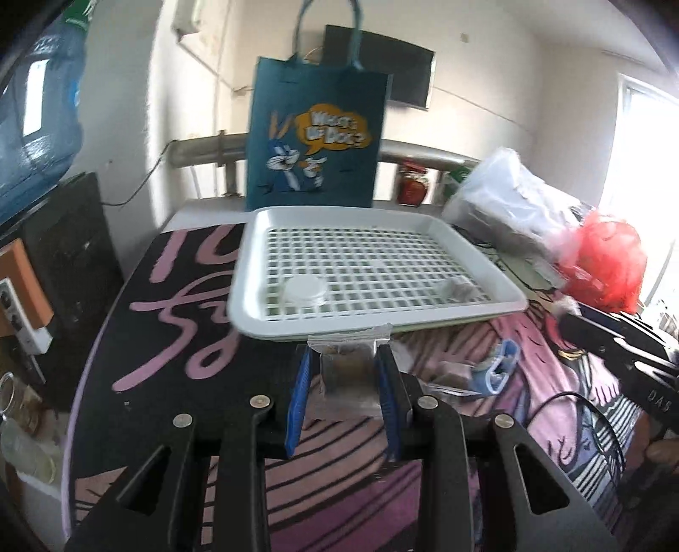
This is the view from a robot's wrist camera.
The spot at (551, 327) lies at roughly 26.6 cm from the camera.
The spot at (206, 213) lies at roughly 42.6 cm from the camera.
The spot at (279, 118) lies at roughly 38.4 cm from the camera.
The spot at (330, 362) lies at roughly 11.8 cm from the camera.
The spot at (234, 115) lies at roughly 118.9 cm from the camera.
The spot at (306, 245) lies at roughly 33.4 cm from the camera.
